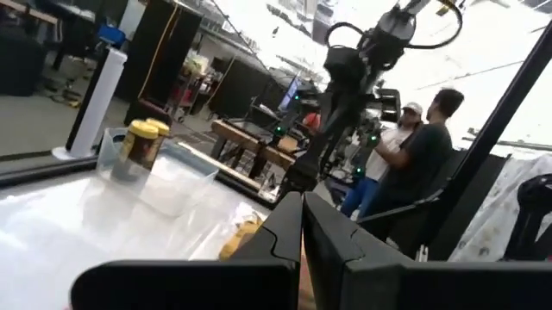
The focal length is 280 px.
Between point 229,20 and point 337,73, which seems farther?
point 229,20

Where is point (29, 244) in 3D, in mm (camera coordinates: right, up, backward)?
(-272, -96, -303)

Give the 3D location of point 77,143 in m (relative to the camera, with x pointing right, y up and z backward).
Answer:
(-1.673, 0.120, -2.304)

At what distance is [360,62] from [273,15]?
13.174ft

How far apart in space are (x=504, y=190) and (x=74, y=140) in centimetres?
407.9

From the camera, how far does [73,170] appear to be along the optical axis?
470 mm

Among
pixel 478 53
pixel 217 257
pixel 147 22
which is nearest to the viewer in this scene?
pixel 217 257

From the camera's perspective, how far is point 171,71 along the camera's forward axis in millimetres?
3809

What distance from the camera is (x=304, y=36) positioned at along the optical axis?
4.002 metres

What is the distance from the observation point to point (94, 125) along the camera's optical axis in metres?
2.316

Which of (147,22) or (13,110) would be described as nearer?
(13,110)

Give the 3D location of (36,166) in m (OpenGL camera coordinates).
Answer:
(-0.361, -0.013, -0.413)

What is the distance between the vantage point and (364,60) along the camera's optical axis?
460mm

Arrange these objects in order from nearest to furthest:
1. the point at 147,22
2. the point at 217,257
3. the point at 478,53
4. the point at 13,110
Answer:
the point at 217,257 < the point at 13,110 < the point at 478,53 < the point at 147,22

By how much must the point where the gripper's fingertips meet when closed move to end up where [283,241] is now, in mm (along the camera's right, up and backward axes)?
(-9, -1, 43)

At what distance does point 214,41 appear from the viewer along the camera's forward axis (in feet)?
13.421

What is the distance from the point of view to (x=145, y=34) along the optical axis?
147.91 inches

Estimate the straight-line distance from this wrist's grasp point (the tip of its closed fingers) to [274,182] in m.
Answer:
0.844

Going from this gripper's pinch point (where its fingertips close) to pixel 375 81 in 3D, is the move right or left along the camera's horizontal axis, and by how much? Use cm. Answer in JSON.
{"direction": "right", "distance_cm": 15.6}

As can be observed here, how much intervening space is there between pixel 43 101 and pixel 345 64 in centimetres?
394.4

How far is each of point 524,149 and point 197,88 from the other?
433.0 centimetres

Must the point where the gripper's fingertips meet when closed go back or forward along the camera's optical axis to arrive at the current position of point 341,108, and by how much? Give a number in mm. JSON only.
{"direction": "forward", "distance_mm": 335}

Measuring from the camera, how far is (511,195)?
8.754 feet

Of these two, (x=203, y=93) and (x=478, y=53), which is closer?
(x=478, y=53)

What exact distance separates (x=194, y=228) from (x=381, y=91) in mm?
388

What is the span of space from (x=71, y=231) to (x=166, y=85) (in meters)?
3.873

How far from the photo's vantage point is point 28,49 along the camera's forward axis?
9.217 feet
